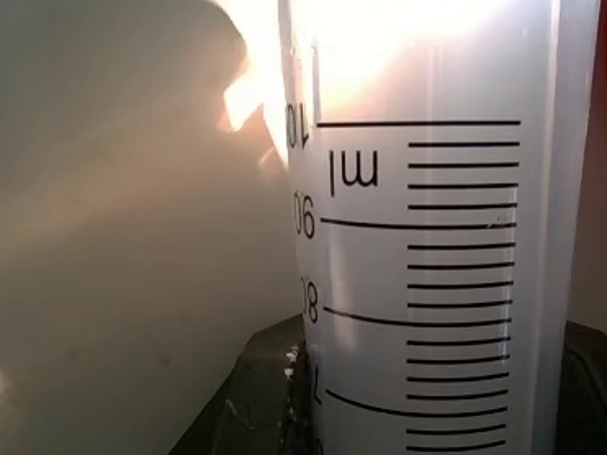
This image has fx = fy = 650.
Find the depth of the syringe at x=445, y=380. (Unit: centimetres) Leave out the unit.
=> 6.8
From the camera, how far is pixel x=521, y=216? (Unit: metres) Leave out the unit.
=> 0.067
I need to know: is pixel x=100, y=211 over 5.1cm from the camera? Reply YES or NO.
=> YES
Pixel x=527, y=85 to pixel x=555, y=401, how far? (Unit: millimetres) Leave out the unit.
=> 37
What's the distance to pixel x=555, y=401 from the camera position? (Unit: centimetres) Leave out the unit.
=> 7.4
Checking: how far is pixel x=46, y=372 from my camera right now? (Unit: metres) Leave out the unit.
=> 0.088
